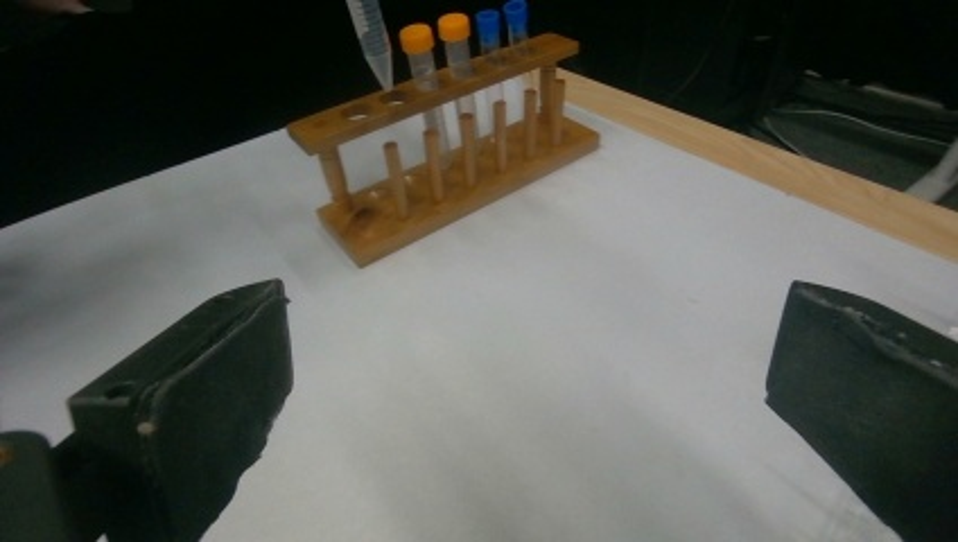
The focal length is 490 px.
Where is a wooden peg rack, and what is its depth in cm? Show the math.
Pixel: (385, 217)
Edges: (331, 192), (561, 111)
Size in the image = sqrt((561 - 331)**2 + (192 - 111)**2) = 244 px
True size ~ 19.5 cm
Depth = focal length * true size / size in the image = 490 * 19.5 / 244 = 39.2 cm
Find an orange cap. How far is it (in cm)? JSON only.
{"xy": [416, 39], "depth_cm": 31.7}
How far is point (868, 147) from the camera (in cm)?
150.8
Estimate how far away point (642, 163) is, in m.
0.416
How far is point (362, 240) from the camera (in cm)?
34.3
